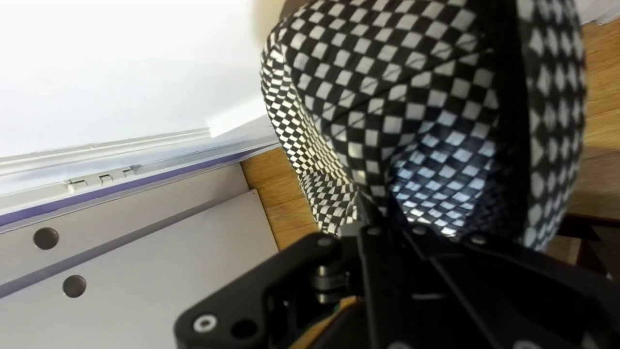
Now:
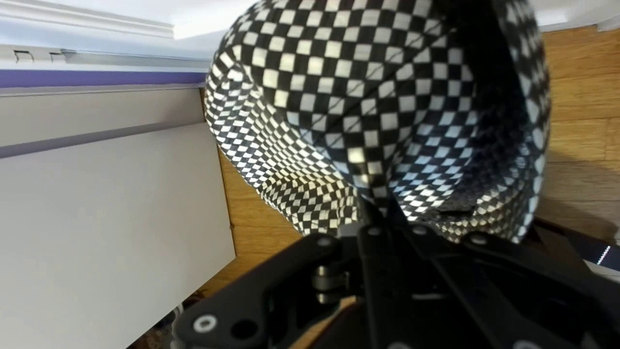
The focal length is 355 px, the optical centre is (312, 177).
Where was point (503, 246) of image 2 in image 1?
on the gripper
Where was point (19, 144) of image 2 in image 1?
[102, 244]
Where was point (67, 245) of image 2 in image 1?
[150, 326]
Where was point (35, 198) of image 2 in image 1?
[120, 287]
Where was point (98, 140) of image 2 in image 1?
[162, 227]
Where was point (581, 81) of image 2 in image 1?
[598, 74]
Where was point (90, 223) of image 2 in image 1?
[166, 302]
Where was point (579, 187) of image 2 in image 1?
out of view
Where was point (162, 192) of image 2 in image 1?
[222, 262]
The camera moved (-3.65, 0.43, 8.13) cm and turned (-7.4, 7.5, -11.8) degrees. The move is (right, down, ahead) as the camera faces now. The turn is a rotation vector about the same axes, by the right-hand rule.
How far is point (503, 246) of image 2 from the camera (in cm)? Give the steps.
Same point in image 1: it moves with the camera, so can't triangulate
Estimated depth ≈ 11.6 cm
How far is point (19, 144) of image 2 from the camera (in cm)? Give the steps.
Same point in image 1: (102, 244)
Lens distortion: small
Corrected for the turn = (102, 244) rotated by (7.4, -7.5, 11.8) degrees = (30, 149)
Shift in x = 30 - 19 = 11 px
Pixels from centre = 30 - 312 = -282 px
Depth = (focal length × move right - pixels from centre × move ahead) / shift = (355 × (-3.65) - (-282) × 8.13) / 11 = (-1295.75 - (-2292.66)) / 11 = 996.91 / 11 = 90.6 cm
